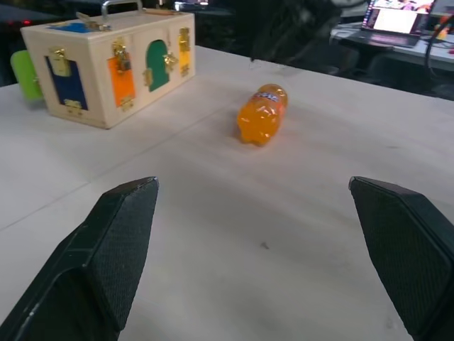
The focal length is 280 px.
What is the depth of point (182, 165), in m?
0.32
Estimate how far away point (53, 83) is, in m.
0.36
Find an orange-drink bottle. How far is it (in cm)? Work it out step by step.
Pixel: (262, 114)
Opposite edges: (248, 102), (278, 128)
Apparent span = √((278 - 248)² + (128 - 102)²) = 40 px
True span ≈ 5.2 cm
Depth = focal length · true span / apparent span = 280 · 5.2 / 40 = 36.4 cm
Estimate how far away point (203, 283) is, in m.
0.19
